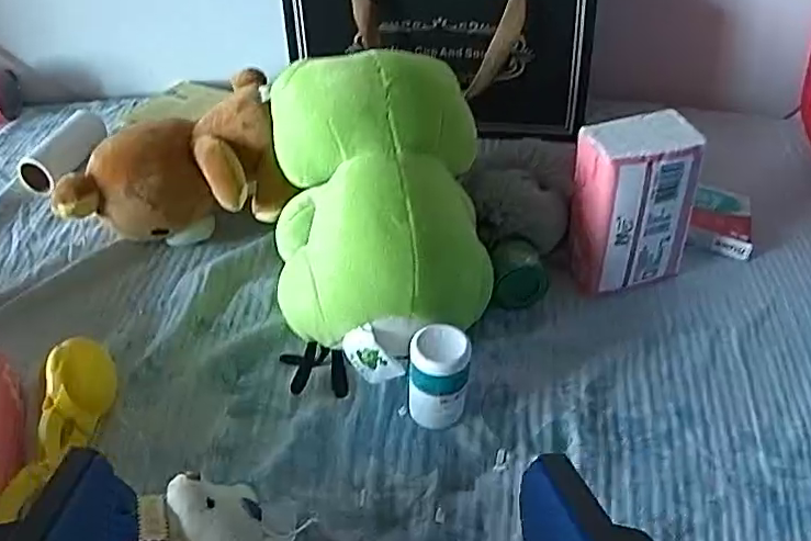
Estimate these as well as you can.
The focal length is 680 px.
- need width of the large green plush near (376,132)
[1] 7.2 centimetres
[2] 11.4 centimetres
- [2]
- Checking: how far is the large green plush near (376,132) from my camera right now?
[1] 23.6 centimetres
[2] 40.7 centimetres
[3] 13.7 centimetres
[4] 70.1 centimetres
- [2]
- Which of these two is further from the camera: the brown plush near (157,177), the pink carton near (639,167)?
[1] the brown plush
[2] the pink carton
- [1]
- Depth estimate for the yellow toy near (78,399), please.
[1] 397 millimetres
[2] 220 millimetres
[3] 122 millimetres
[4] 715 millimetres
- [1]
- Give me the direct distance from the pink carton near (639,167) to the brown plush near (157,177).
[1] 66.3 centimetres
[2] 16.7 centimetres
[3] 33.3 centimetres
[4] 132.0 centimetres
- [3]
